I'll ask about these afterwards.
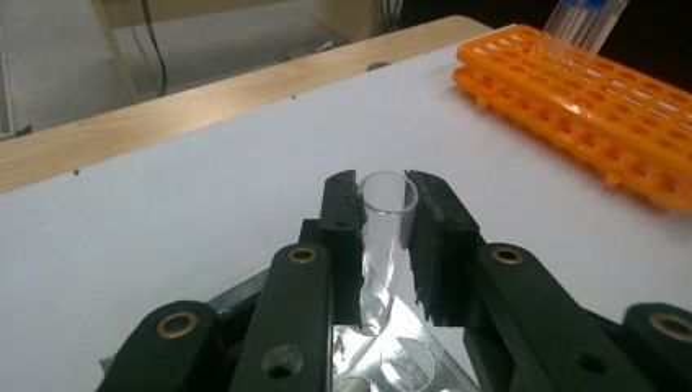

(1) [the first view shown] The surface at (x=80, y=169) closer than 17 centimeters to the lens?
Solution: No
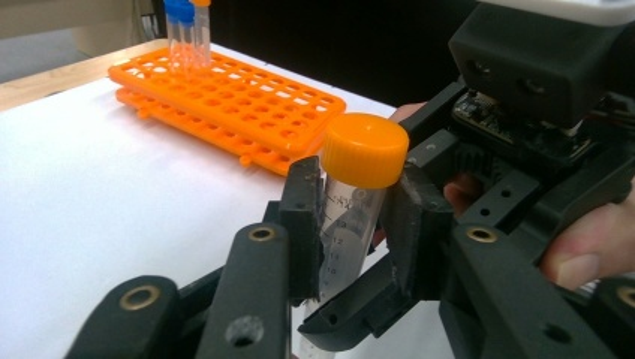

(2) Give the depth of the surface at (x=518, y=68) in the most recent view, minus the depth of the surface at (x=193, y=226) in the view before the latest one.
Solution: -14.3 centimeters
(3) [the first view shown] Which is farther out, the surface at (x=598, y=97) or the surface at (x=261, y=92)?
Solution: The surface at (x=261, y=92)
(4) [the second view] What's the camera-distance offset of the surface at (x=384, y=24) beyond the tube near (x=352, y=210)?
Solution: 87.1 centimeters
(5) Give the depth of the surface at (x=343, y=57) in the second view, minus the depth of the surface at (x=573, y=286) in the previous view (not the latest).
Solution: 84.6 centimeters
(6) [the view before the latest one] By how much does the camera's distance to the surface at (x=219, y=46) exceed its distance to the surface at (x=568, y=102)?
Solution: 153.7 centimeters
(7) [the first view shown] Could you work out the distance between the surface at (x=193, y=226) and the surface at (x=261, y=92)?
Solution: 20.9 centimeters
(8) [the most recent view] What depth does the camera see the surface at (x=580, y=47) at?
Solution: 9.1 centimeters
